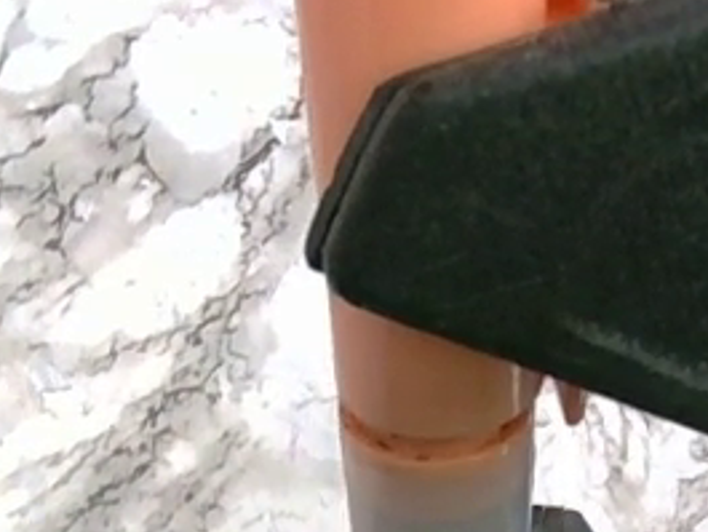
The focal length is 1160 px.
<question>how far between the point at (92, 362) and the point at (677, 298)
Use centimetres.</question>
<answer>25.8 cm.</answer>
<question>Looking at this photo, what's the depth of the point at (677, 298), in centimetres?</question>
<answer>6.5 cm.</answer>
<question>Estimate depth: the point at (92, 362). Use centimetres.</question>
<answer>30.8 cm.</answer>
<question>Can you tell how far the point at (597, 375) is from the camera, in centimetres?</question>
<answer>6.6 cm.</answer>
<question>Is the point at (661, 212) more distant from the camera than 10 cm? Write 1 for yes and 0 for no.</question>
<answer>0</answer>
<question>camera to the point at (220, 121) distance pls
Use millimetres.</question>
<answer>368 mm.</answer>
